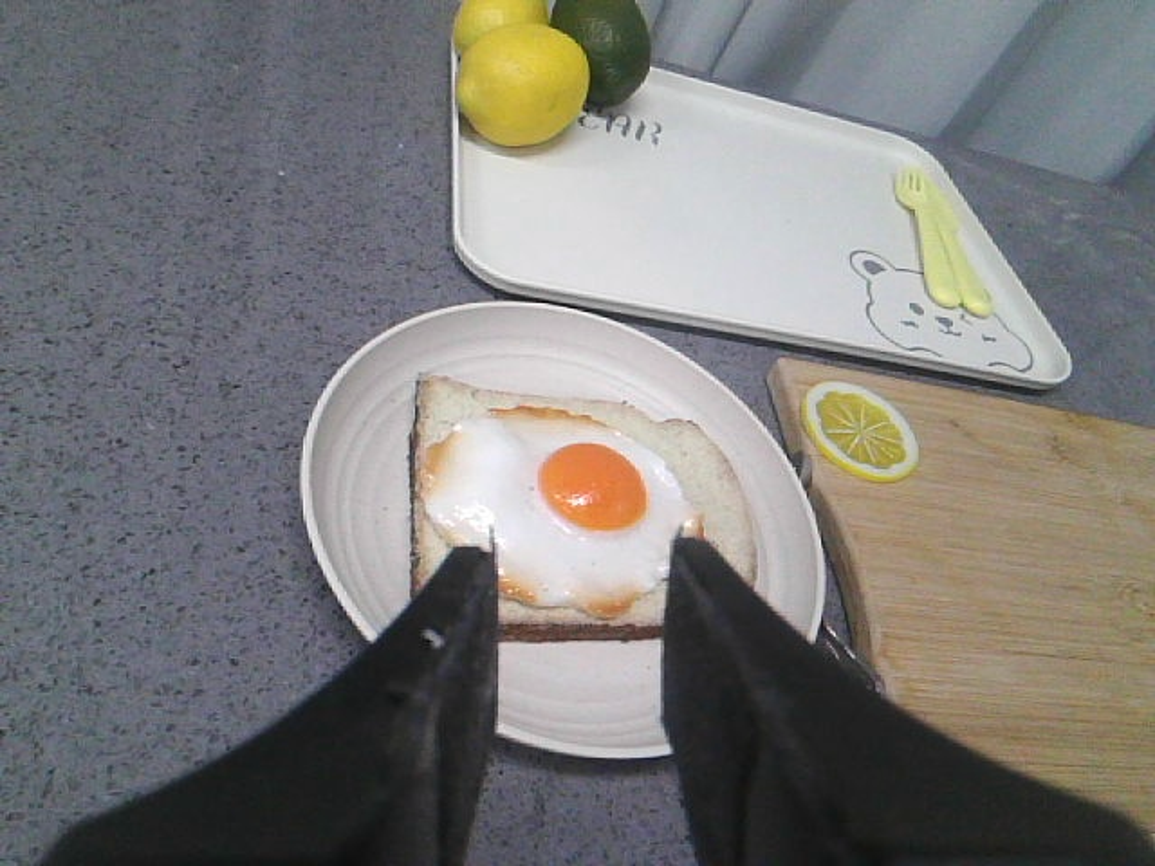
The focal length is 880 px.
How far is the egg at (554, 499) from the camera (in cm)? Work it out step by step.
True span ≈ 9.2 cm
Opposite edges: (468, 419), (651, 590)
Span in the image = √((651 - 468)² + (590 - 419)²) = 250 px
Depth = focal length × true span / span in the image = 880 × 9.2 / 250 = 32.4 cm
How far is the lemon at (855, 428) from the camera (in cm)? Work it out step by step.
True span ≈ 5.9 cm
Opposite edges: (803, 399), (916, 463)
Span in the image = √((916 - 803)² + (463 - 399)²) = 130 px
Depth = focal length × true span / span in the image = 880 × 5.9 / 130 = 39.9 cm
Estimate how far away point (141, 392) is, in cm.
32.5
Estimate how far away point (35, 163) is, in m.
0.39
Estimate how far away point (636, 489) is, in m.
0.33
